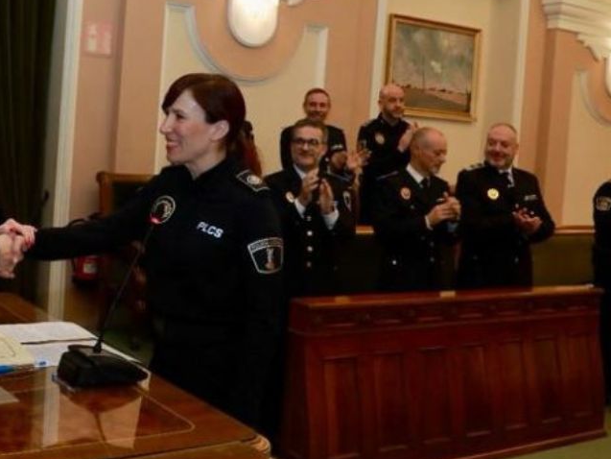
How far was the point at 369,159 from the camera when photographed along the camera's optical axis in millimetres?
5894

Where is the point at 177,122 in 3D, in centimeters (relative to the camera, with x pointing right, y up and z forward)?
(-33, 27, 231)

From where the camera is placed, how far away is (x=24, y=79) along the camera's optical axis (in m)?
5.32

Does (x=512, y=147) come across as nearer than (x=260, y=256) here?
No

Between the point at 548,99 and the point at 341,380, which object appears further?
the point at 548,99

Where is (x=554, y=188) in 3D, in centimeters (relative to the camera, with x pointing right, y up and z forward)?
(213, 35, 783)

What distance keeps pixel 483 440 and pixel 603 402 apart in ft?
2.97

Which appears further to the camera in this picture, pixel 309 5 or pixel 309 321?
pixel 309 5

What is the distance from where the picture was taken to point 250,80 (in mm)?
5919

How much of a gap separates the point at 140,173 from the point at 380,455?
8.34 ft

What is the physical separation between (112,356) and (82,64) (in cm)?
365

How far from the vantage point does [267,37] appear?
5.91m

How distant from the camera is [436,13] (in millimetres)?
7359

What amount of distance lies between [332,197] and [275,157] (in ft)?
6.59

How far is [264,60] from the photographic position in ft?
19.6

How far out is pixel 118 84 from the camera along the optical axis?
5455 millimetres

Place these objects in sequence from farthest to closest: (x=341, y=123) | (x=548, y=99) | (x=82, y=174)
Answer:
1. (x=548, y=99)
2. (x=341, y=123)
3. (x=82, y=174)

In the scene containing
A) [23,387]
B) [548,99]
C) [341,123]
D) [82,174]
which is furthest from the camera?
[548,99]

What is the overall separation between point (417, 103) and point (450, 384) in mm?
3662

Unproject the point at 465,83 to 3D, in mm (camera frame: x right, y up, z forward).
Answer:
(1356, 1242, 7669)

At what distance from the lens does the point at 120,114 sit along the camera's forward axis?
17.9 ft

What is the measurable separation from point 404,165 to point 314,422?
2.64 meters

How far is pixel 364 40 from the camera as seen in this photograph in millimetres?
6603
